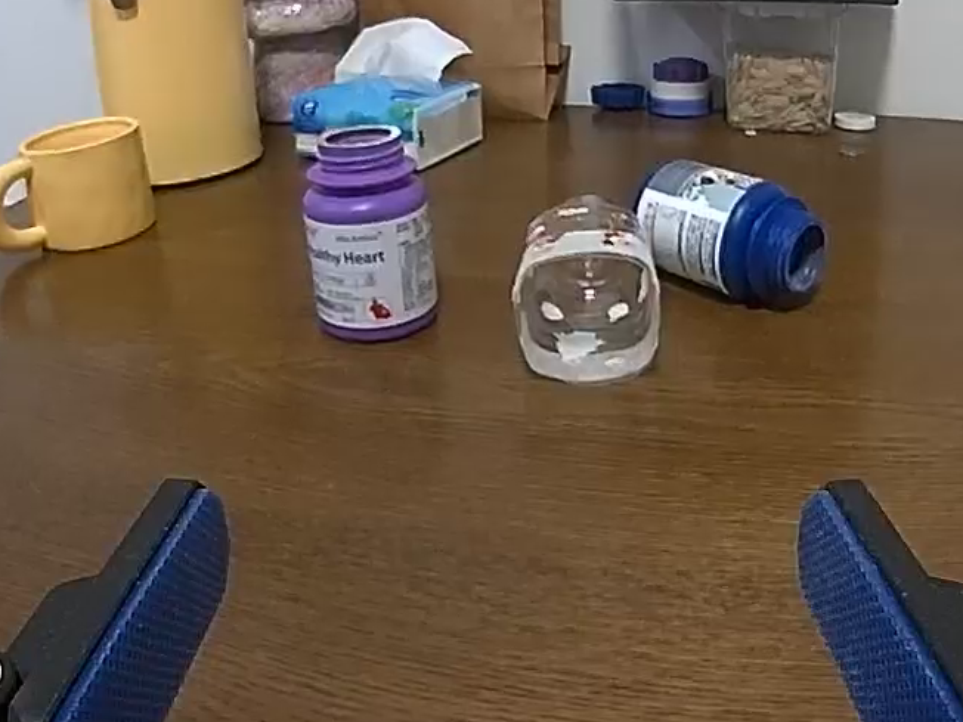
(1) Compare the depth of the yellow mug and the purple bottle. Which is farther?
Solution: The yellow mug.
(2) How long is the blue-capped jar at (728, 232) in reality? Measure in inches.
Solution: 4.1 inches.
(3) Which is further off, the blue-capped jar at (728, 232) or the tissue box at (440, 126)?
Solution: The tissue box.
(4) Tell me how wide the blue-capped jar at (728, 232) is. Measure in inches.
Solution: 2.4 inches.
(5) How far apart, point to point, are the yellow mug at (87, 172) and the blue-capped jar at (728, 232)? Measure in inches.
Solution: 16.7 inches.
